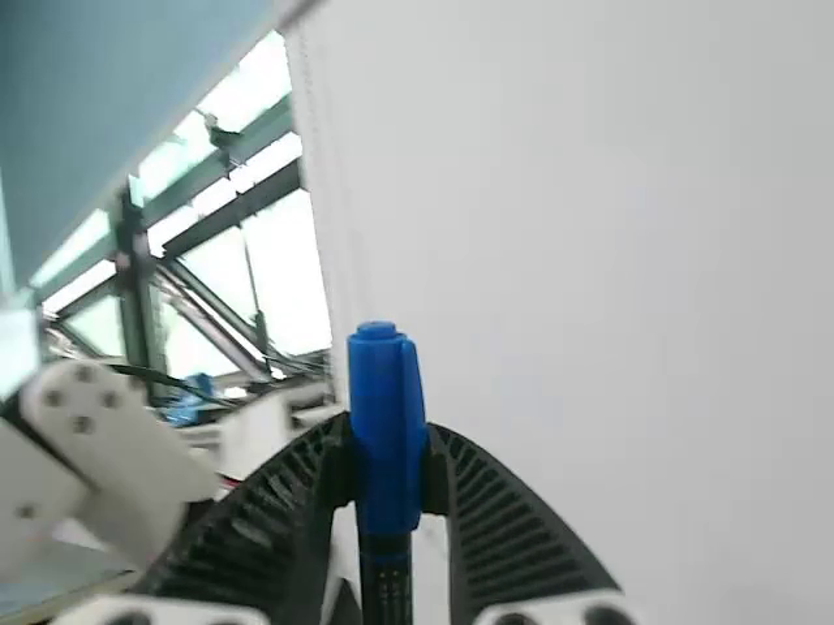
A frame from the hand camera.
Is the breadth of the blue cap at (386,389) smaller than 3 cm?
Answer:
Yep.
how long is the blue cap at (386,389)
A rough figure will do.
Answer:
4 cm.
